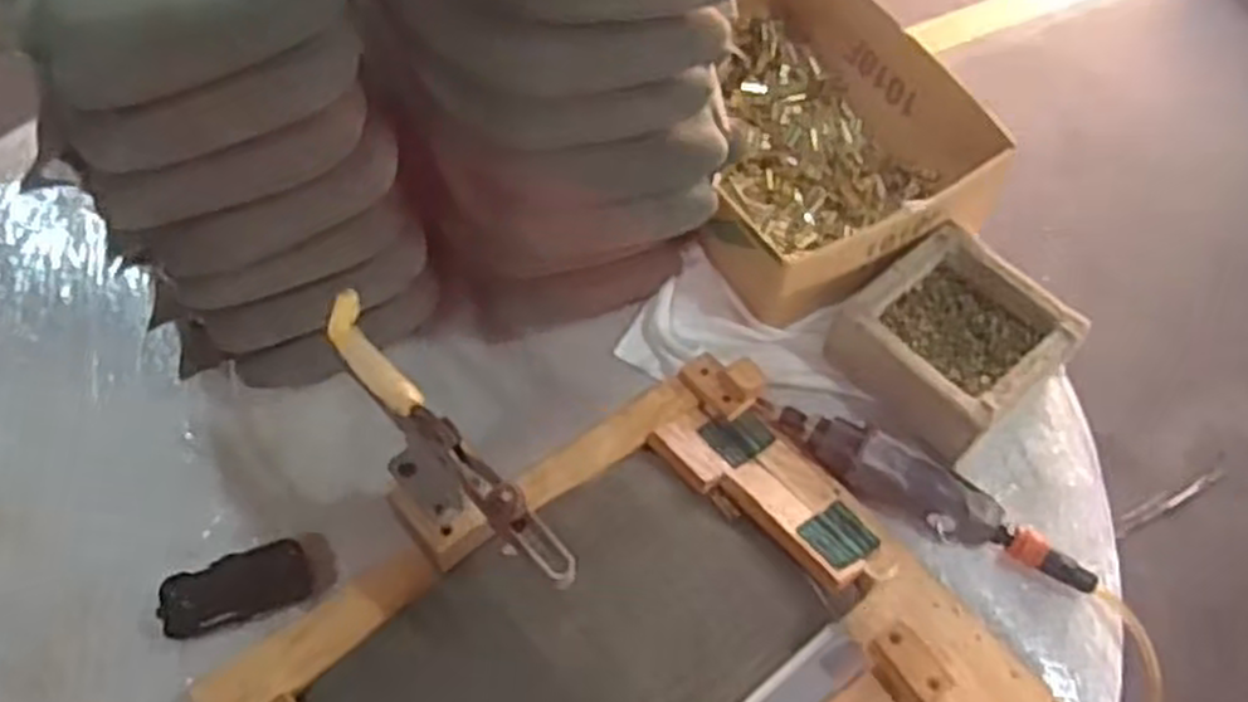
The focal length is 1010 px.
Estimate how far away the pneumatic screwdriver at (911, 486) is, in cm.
83.3
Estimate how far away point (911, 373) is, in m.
0.863
